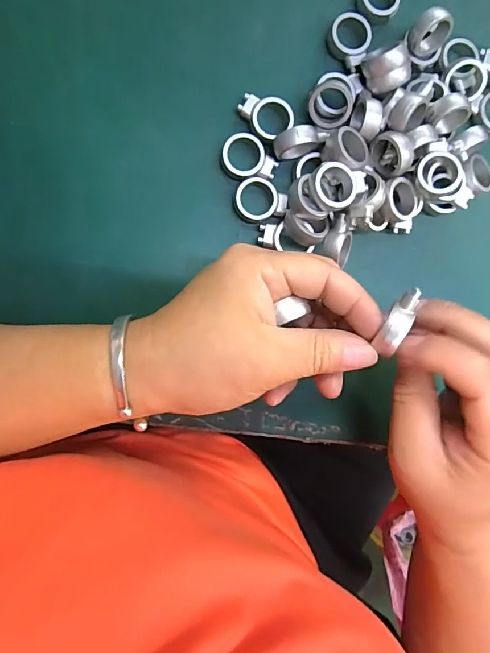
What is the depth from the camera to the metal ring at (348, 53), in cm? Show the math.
Edges: (367, 19), (334, 57)
Physical size across the line of sight ≈ 3.1 cm
Apparent size = √((367 − 334)² + (57 − 19)²) = 50 px
Focal length ≈ 430 px
Distance from the camera = focal length × physical size / apparent size = 430 × 3.1 / 50 = 26.7 cm
